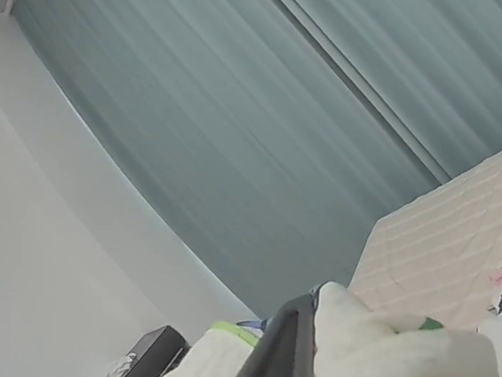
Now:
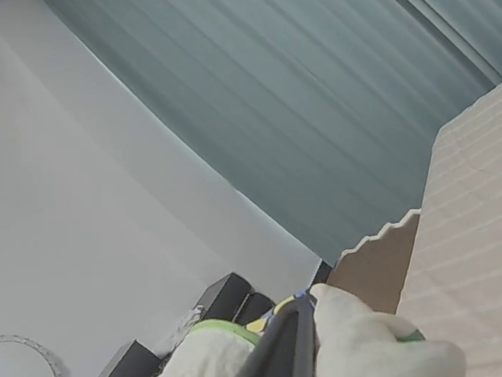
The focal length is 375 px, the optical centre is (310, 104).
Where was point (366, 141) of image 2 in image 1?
[310, 216]
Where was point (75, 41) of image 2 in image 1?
[43, 73]
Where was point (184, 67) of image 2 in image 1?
[143, 118]
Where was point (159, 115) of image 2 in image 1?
[116, 159]
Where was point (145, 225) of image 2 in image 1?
[89, 266]
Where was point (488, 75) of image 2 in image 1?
[435, 173]
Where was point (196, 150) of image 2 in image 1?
[147, 198]
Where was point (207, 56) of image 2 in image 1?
[165, 111]
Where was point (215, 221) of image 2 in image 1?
[157, 271]
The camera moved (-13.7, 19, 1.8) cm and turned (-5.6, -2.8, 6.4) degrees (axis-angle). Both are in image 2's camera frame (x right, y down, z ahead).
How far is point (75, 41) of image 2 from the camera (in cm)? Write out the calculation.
Same point in image 1: (43, 73)
Lens distortion: too large to triangulate
Depth ≈ 227.2 cm
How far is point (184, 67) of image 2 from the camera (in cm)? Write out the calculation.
Same point in image 1: (143, 118)
Lens distortion: too large to triangulate
Depth ≈ 209.1 cm
